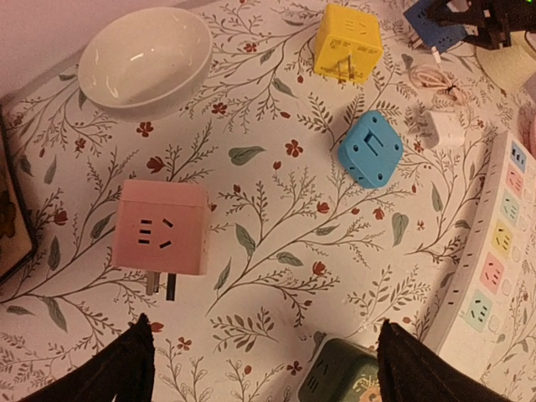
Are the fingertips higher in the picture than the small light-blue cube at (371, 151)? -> no
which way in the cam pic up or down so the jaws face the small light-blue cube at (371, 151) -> up
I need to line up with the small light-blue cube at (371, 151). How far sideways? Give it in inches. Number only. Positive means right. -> +3.7
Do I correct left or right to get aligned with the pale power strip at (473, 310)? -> right
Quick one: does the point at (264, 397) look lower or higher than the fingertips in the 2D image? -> lower
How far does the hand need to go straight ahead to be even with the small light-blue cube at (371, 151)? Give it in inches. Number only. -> 6.8
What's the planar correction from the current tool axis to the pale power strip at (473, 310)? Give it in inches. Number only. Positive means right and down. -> (+7.7, +3.8)
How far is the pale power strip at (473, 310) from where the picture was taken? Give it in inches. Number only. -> 8.1
